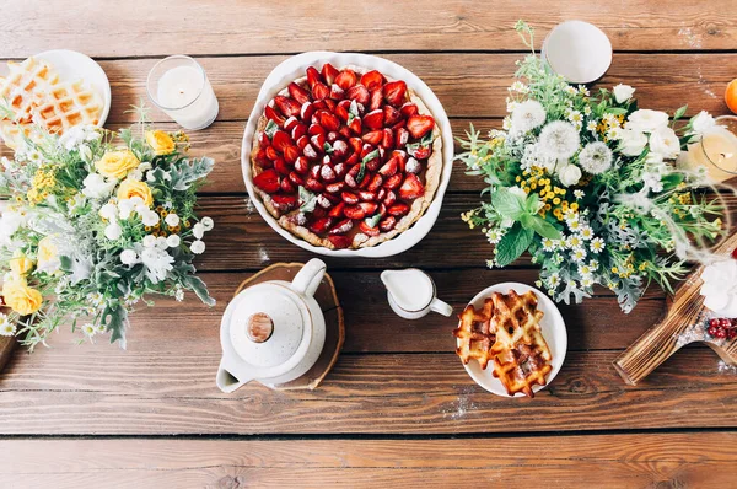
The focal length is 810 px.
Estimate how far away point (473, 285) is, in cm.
116.8
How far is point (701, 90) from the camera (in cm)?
122.0
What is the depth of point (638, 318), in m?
1.158
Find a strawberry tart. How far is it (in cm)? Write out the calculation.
Location: (347, 156)
Edge pixels: (251, 156), (440, 159)
Apparent span = sqrt((440 - 251)**2 + (159 - 156)**2) = 189 px
True span ~ 25.9 cm
Distance = focal length * true span / apparent span = 810 * 25.9 / 189 = 111.0 cm
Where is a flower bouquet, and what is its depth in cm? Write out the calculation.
Location: (590, 187)
Edge pixels: (472, 128), (700, 258)
Apparent span = sqrt((700 - 472)**2 + (258 - 128)**2) = 262 px
True span ~ 32.6 cm
Distance = focal length * true span / apparent span = 810 * 32.6 / 262 = 100.8 cm
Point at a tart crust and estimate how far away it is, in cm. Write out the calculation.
Location: (359, 237)
Edge pixels: (263, 200), (440, 168)
Apparent span = sqrt((440 - 263)**2 + (200 - 168)**2) = 180 px
True span ~ 24.5 cm
Distance = focal length * true span / apparent span = 810 * 24.5 / 180 = 110.2 cm
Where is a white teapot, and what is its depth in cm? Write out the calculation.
Location: (273, 331)
Edge pixels: (222, 391), (324, 264)
Apparent span = sqrt((324 - 222)**2 + (391 - 264)**2) = 163 px
True span ~ 20.3 cm
Distance = focal length * true span / apparent span = 810 * 20.3 / 163 = 100.9 cm
